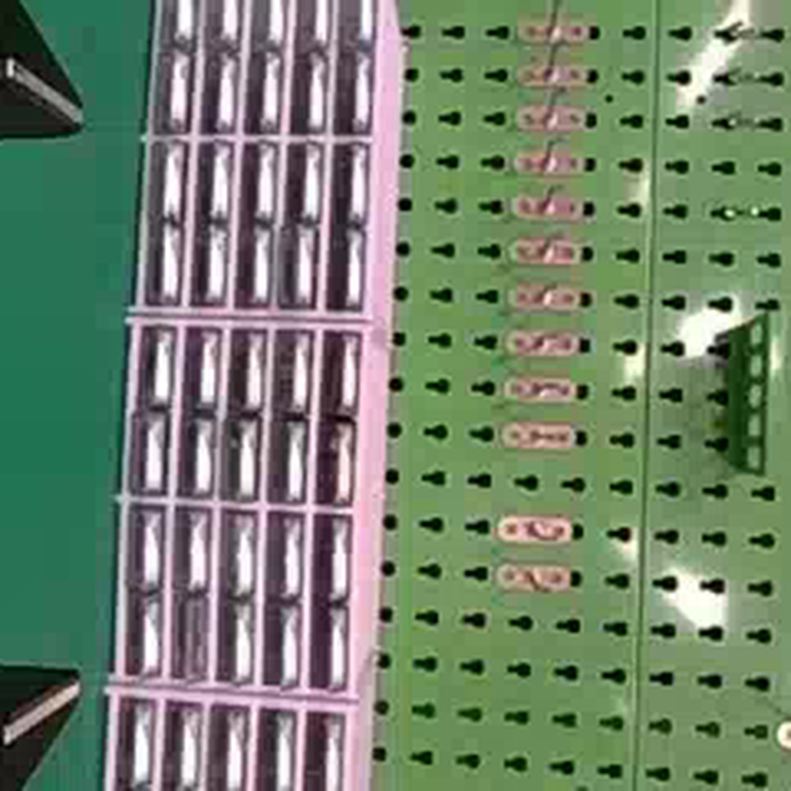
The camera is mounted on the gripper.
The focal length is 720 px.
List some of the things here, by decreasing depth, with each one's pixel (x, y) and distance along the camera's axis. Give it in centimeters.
1. green terminal block: [746, 351]; 71.9 cm
2. shiny metal part: [268, 159]; 63.7 cm
3. shiny metal part: [205, 380]; 63.0 cm
4. shiny metal part: [202, 453]; 62.6 cm
5. shiny metal part: [245, 439]; 62.3 cm
6. shiny metal part: [301, 344]; 62.2 cm
7. shiny metal part: [344, 436]; 61.9 cm
8. shiny metal part: [341, 528]; 61.5 cm
9. shiny metal part: [337, 617]; 61.1 cm

